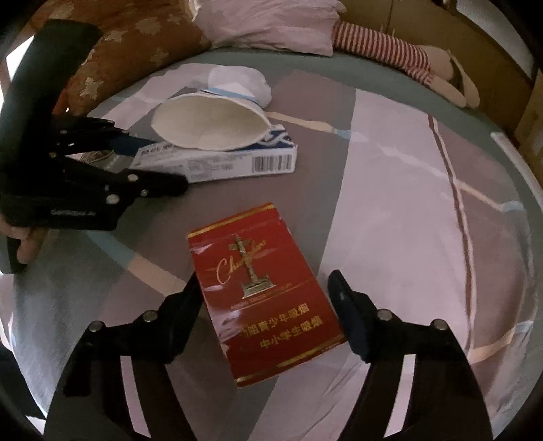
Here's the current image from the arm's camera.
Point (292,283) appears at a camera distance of 9.9 centimeters.
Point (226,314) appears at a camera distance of 9.0 centimeters.
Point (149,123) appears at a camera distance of 22.0 centimeters.
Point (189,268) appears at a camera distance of 12.5 centimeters.
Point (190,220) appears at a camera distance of 14.5 centimeters.
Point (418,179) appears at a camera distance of 17.7 centimeters.
